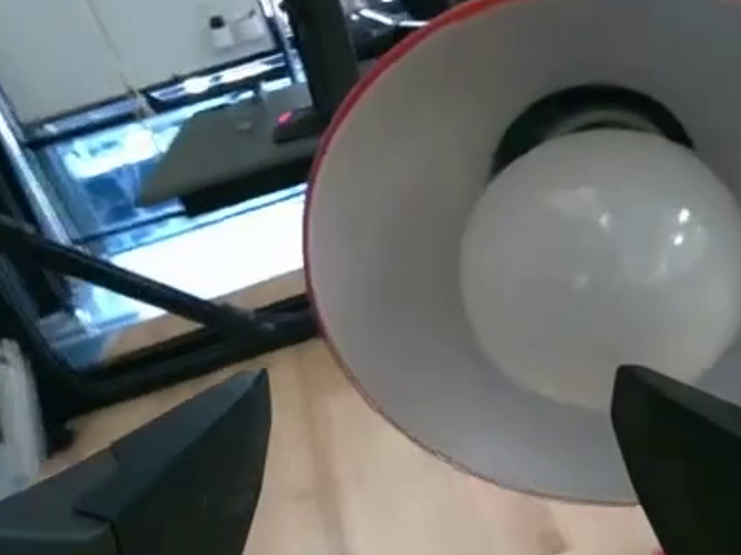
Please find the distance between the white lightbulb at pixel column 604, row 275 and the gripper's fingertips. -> It measures 4.1 cm.
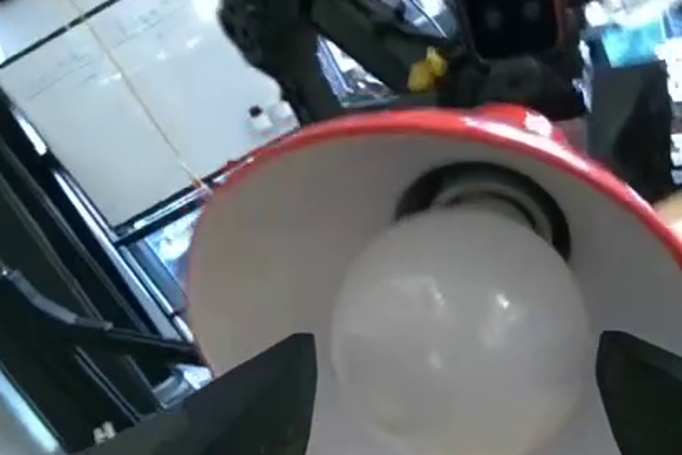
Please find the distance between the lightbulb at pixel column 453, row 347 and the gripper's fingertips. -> It measures 0.4 cm.
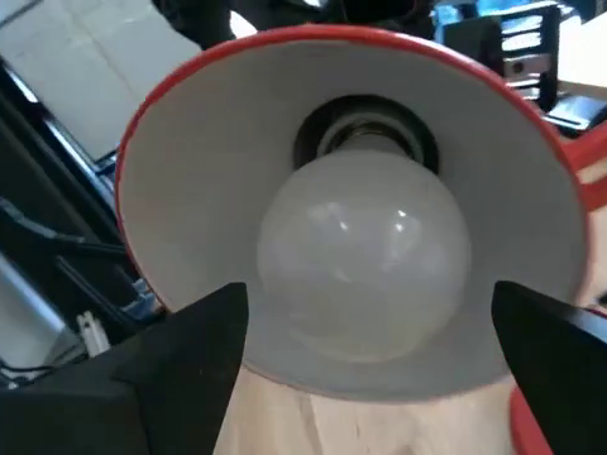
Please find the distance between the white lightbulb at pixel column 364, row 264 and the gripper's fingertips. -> It measures 1.4 cm.
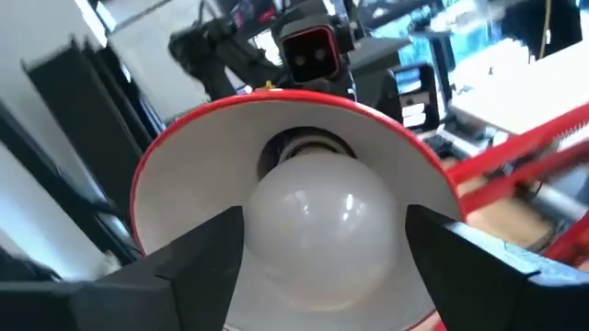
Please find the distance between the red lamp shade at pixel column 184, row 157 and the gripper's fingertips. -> It measures 6.1 cm.
